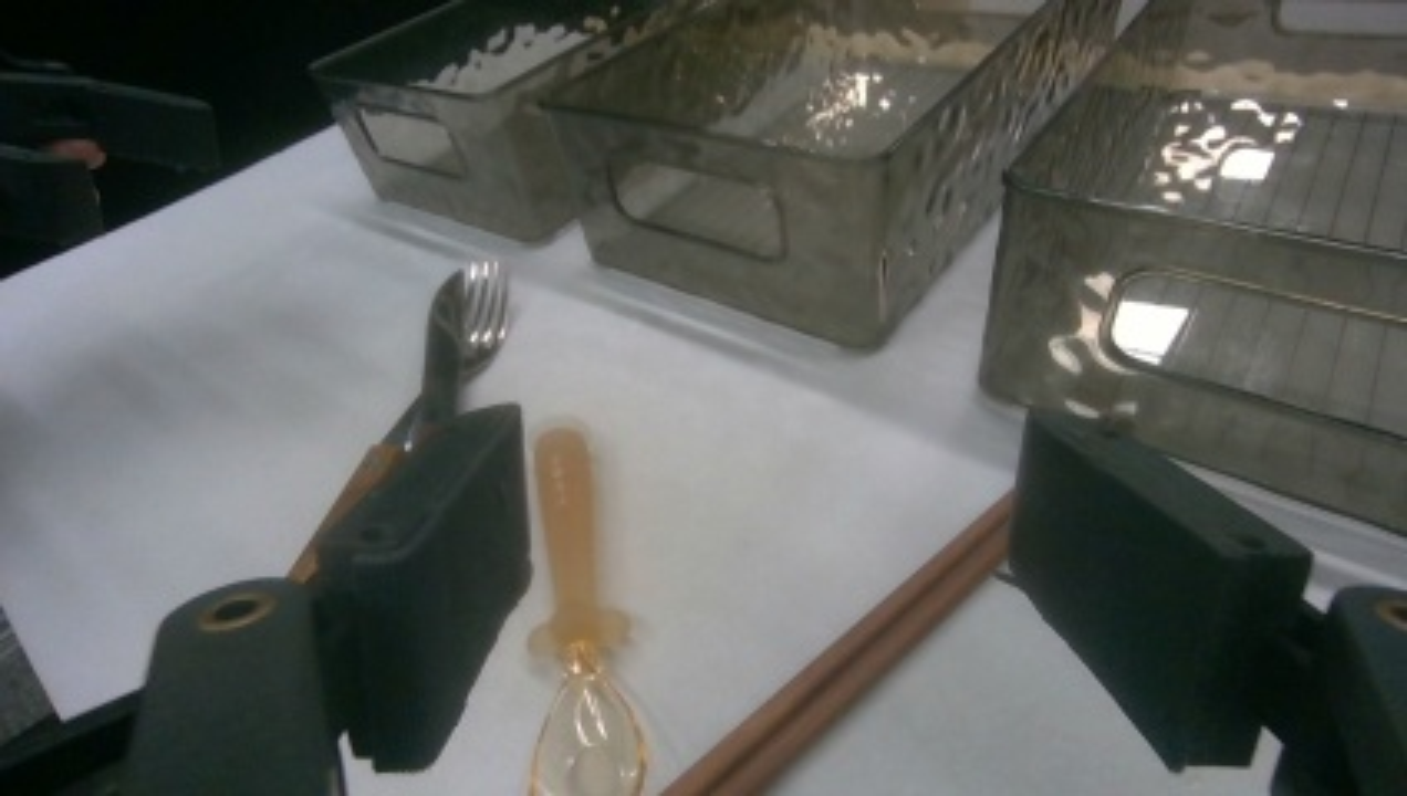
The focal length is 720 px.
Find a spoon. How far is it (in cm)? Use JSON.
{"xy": [589, 754], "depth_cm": 17.5}
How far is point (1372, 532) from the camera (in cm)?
18.4
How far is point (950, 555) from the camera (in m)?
0.199
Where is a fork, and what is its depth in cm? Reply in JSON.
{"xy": [466, 326], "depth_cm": 30.7}
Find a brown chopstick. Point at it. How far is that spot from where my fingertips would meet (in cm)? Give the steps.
Where the fingertips would meet: pixel (759, 440), depth ≈ 11.2 cm
Brown chopstick: pixel (754, 754), depth ≈ 17.0 cm
Forward = object depth - fingertip depth = 17.0 - 11.2 = 5.8 cm
Right of the fingertips ≈ 0.4 cm
Down from the fingertips ≈ 7.8 cm
Distance = √(forward² + right² + down²) = √(5.8² + 0.4² + 7.8²) = 9.7 cm
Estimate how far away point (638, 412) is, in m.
0.262
